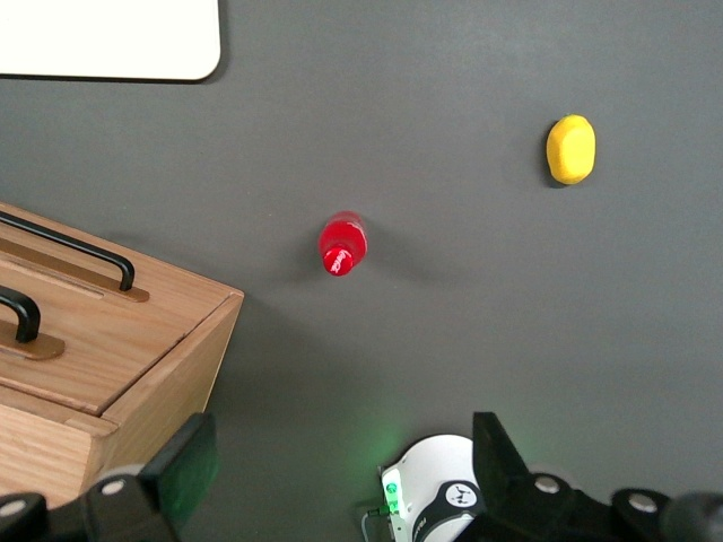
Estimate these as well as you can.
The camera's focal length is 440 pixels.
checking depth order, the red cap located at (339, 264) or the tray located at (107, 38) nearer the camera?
The red cap.
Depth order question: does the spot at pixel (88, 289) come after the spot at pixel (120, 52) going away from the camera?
No.
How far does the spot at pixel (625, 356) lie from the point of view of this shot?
629 mm.
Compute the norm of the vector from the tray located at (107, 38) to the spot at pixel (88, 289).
303 mm.
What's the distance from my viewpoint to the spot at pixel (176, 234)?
564 mm.
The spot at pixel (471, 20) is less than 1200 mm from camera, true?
Yes.
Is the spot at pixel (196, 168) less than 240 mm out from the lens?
No.
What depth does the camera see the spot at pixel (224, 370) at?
614 mm.
